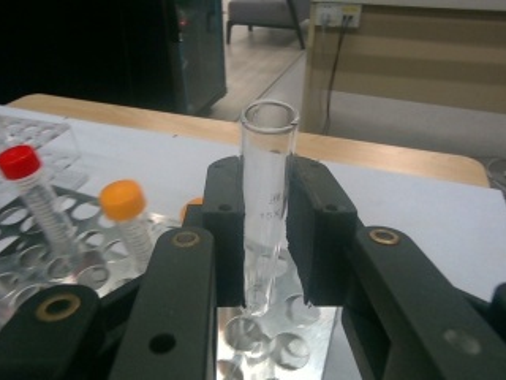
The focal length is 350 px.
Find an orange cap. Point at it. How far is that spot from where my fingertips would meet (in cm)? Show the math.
Where the fingertips would meet: at (267, 209), depth ≈ 11.2 cm
Orange cap: at (122, 201), depth ≈ 16.6 cm
Ahead = object depth - fingertip depth = 16.6 - 11.2 = 5.4 cm
Right of the fingertips ≈ -6.6 cm
Down from the fingertips ≈ -0.1 cm
Distance = √(ahead² + right² + down²) = √(5.4² + (-6.6)² + (-0.1)²) = 8.5 cm
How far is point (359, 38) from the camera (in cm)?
137.0
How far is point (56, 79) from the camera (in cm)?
127.1
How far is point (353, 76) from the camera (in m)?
1.457
